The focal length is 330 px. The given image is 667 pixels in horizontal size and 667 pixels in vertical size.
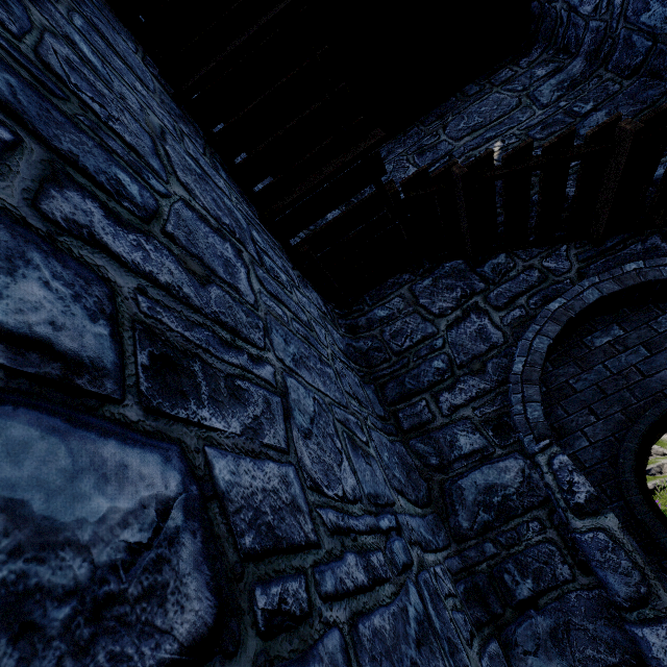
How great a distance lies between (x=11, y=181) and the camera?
1.04 metres

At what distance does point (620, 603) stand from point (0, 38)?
17.7 ft

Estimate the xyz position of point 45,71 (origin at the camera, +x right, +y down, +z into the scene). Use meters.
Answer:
(-1.35, -1.23, 1.56)

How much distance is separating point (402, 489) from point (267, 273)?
2.49 meters

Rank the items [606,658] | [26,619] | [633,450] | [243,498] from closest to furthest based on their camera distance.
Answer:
[26,619]
[243,498]
[606,658]
[633,450]

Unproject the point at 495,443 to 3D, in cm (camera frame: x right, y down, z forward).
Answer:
(190, 129, 391)

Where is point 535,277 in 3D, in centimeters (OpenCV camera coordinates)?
(276, -76, 456)

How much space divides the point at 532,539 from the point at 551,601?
504 millimetres

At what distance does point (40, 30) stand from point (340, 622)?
3.15m

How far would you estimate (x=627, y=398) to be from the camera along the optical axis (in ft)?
13.0

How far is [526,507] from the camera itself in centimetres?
353

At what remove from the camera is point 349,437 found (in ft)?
8.82

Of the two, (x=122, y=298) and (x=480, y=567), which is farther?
(x=480, y=567)

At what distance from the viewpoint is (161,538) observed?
0.85 m

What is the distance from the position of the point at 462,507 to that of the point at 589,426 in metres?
1.84

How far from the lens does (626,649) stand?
2.83 metres

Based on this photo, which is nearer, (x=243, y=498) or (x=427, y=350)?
(x=243, y=498)

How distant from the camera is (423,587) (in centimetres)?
235

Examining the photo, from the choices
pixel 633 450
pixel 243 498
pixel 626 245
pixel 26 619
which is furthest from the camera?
pixel 626 245

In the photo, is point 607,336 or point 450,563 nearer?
point 450,563

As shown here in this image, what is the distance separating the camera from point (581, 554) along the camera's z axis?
10.5 ft

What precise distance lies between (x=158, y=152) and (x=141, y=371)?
1.93 meters

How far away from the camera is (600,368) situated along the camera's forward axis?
4.21m
